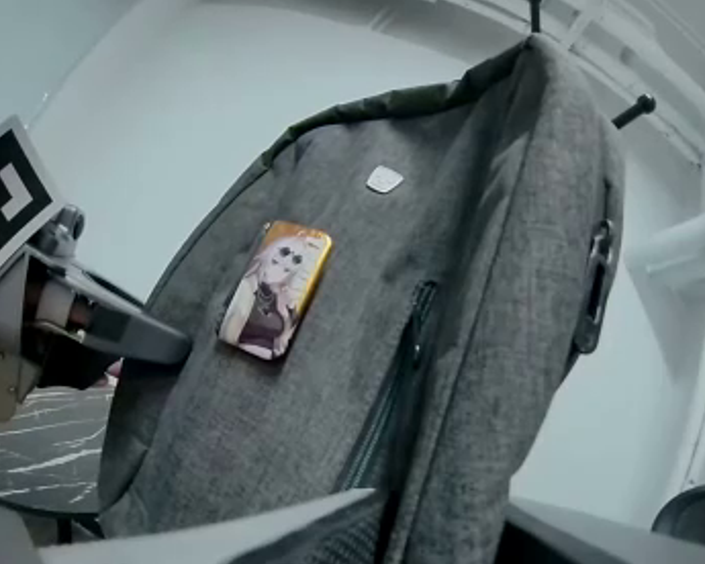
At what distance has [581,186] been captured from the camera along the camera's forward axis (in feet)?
0.306

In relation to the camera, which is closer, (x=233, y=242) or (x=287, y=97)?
(x=233, y=242)

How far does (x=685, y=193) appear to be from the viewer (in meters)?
1.198

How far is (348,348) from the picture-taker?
0.144m

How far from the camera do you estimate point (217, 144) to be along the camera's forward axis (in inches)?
49.81

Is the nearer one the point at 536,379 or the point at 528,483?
the point at 536,379

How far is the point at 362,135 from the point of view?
0.242 m

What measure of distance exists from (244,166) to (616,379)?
1812mm

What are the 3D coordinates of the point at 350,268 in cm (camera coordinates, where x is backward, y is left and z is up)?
(-16.5, 0.1, 0.7)

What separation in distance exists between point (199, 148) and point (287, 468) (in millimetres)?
1440

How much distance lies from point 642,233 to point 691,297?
488 millimetres

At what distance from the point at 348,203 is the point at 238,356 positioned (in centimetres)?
11.1

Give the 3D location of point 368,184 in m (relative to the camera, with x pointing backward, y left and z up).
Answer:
(-0.200, -0.009, 0.062)

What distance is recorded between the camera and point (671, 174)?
1.215m

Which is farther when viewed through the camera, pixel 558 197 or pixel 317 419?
pixel 317 419

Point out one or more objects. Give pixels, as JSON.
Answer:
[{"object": "bag", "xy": [438, 268]}]

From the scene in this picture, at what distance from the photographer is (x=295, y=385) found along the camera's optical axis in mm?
149

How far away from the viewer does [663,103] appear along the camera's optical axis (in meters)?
0.954
